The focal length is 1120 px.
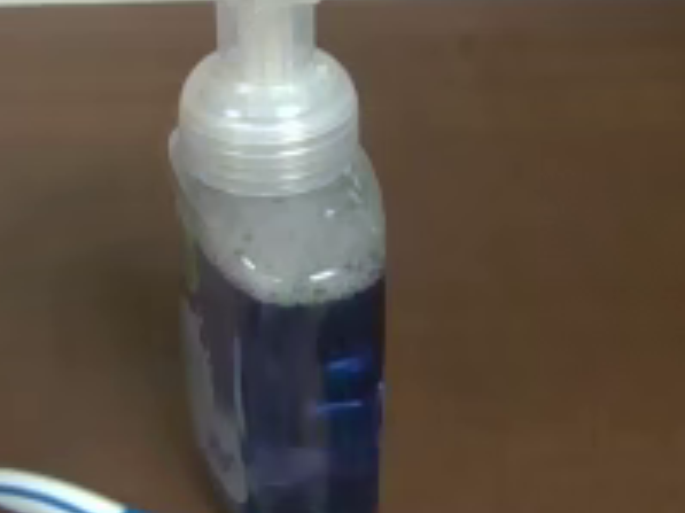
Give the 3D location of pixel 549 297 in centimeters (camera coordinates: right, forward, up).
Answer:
(7.3, 40.2, -1.4)

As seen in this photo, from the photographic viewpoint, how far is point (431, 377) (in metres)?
0.367

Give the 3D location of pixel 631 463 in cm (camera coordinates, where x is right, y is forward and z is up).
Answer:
(8.4, 33.8, -5.9)

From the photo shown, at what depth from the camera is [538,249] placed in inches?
16.78

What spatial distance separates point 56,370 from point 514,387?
0.484ft

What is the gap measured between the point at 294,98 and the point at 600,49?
369mm

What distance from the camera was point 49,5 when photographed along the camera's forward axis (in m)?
0.608

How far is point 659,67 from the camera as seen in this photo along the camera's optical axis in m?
0.556

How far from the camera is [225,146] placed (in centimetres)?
24.0

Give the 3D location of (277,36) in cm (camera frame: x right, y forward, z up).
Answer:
(-1.4, 23.2, 4.7)

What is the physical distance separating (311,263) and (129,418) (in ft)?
0.422

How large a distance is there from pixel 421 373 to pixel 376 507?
68 mm

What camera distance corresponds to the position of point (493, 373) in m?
0.369

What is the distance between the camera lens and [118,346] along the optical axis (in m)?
0.377

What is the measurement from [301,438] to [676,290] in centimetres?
18.8

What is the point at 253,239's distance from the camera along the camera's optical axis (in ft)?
0.805

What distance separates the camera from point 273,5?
9.02 inches
